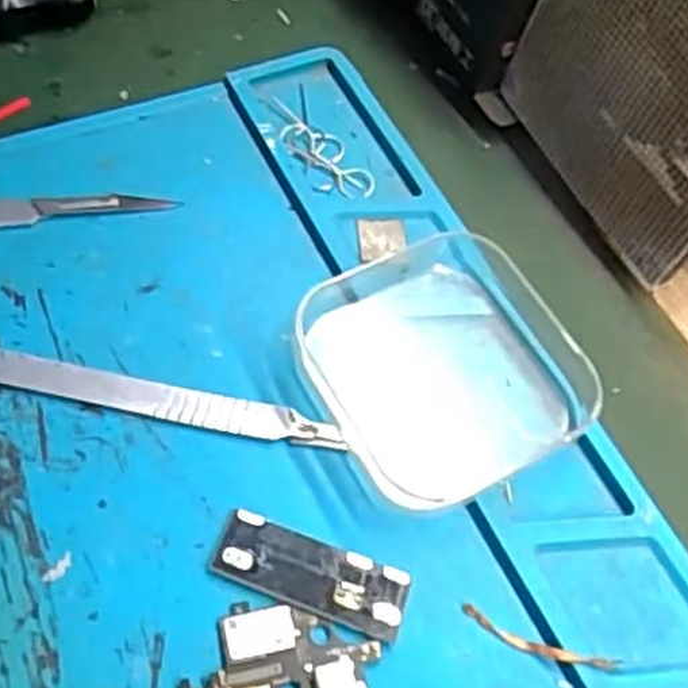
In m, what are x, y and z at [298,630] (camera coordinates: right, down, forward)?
(-0.011, 0.063, 0.205)

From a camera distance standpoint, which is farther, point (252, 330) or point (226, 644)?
point (252, 330)

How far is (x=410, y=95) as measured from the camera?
0.296 metres

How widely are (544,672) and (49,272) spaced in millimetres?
156

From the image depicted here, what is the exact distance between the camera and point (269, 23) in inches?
11.82

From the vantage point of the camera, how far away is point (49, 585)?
201 mm

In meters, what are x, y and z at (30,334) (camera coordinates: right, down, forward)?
(-0.081, -0.003, 0.229)

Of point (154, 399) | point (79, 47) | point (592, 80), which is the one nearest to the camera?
point (154, 399)

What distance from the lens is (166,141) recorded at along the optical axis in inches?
10.41

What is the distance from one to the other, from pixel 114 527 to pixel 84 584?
1.4 centimetres

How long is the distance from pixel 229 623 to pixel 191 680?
0.014 m

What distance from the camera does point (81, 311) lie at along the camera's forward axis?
23.5 centimetres

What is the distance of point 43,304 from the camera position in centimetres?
23.5

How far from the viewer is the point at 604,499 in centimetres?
23.0

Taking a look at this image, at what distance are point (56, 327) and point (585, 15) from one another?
0.162 metres

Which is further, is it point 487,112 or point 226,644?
point 487,112

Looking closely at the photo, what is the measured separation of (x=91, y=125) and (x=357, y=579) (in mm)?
151

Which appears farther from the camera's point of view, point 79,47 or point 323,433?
point 79,47

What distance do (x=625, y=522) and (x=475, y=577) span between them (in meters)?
0.040

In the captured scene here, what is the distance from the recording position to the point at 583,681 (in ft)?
0.680

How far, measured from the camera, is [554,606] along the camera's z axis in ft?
0.709

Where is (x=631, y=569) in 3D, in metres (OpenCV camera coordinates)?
(0.067, 0.052, 0.223)

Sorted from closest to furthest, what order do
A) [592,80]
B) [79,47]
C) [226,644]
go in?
[226,644]
[592,80]
[79,47]
